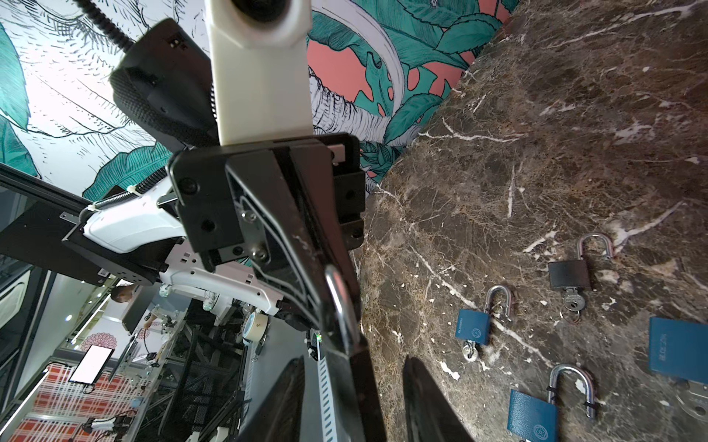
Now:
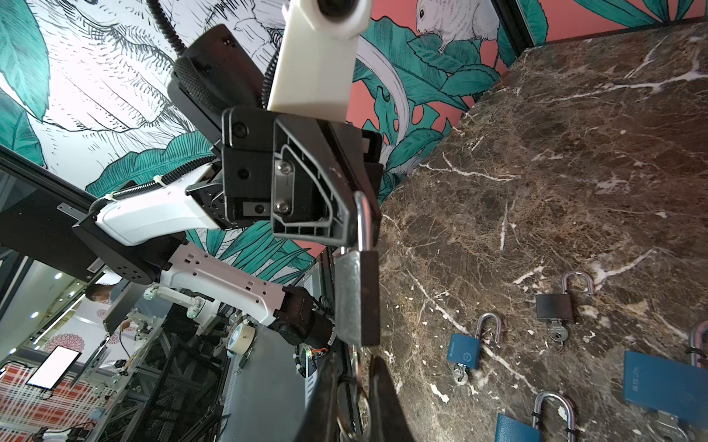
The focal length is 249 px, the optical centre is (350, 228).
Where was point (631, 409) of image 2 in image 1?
[657, 379]
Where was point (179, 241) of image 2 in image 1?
[173, 241]
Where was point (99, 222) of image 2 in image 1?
[86, 234]
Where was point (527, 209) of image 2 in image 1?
[536, 170]
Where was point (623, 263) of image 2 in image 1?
[647, 220]
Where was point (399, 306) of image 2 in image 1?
[405, 284]
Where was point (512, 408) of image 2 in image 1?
[525, 383]
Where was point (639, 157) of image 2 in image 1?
[666, 97]
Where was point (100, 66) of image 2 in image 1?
[74, 65]
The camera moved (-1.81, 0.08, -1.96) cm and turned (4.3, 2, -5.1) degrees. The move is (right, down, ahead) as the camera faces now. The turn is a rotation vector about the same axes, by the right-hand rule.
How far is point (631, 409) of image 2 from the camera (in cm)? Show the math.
In image 1: (657, 379)
Lens distortion: small, but non-square pixels can throw off triangulation
Depth: about 20.9 cm
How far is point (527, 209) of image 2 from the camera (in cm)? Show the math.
In image 1: (536, 170)
Lens distortion: small
Corrected for the turn = (536, 170) rotated by (-4.3, -2, 5.1) degrees = (524, 206)
Parallax in x = 524 - 527 = -3 px, too small to triangulate
Depth: about 37.6 cm
